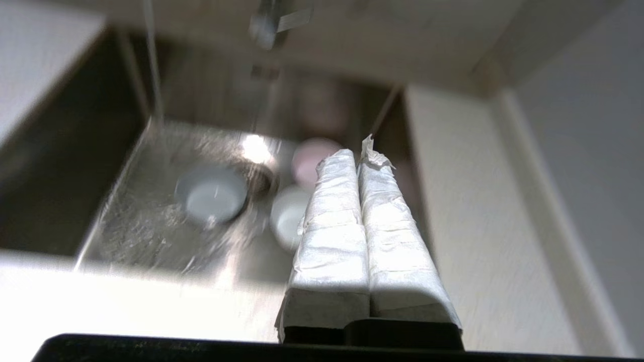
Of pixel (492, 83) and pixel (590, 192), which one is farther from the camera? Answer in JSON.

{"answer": "pixel (492, 83)"}

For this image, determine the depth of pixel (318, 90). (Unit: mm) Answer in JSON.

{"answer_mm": 619}

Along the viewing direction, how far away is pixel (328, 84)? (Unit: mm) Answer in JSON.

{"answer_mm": 609}

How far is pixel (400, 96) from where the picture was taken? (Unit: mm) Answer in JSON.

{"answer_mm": 596}

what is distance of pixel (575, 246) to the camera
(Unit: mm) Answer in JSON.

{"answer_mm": 429}

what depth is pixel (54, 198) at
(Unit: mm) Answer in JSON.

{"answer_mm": 444}

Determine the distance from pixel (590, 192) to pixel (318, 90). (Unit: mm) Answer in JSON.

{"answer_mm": 456}

